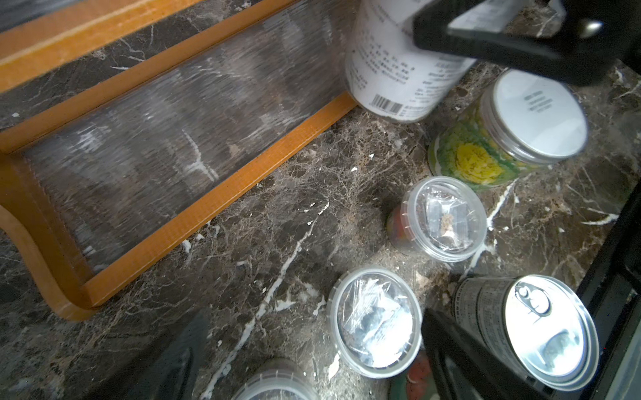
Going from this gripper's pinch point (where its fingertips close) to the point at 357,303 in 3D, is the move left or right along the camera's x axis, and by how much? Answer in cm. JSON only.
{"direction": "right", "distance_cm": 3.1}

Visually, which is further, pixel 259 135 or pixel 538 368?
pixel 259 135

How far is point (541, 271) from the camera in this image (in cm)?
25.2

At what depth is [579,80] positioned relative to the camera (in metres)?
0.098

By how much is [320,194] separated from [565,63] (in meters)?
0.193

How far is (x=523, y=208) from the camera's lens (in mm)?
273

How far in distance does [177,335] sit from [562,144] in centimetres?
28.1

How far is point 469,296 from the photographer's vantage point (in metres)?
0.212

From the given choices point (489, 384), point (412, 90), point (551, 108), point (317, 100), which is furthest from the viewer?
point (317, 100)

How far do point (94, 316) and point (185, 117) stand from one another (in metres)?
0.200

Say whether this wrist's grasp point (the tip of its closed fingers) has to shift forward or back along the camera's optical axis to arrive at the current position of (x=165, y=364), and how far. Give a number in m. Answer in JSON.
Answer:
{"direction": "back", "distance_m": 0.024}

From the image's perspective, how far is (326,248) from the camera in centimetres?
23.4

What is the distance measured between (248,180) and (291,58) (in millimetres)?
180

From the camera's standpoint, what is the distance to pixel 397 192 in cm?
26.2

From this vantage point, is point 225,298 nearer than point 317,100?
Yes

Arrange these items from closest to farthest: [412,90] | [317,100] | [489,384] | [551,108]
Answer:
[489,384], [412,90], [551,108], [317,100]

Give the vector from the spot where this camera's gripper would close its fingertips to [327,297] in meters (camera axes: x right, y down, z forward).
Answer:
(0.012, 0.045, 0.125)

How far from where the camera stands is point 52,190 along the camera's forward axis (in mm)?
223

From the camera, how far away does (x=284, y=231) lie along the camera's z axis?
0.235 meters

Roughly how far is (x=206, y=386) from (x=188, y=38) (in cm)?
35.9

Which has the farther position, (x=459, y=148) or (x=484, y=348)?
(x=459, y=148)

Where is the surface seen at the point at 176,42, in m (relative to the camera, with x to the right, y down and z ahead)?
(-0.181, -0.185, 0.293)

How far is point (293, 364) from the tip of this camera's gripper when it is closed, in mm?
129

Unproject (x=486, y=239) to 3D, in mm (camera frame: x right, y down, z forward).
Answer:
(196, 49, 256)

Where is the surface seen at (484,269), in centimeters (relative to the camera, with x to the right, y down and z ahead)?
(18.6, 7.8, 24.6)

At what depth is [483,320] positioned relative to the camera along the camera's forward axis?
0.624 feet

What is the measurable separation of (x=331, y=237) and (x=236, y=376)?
0.142m
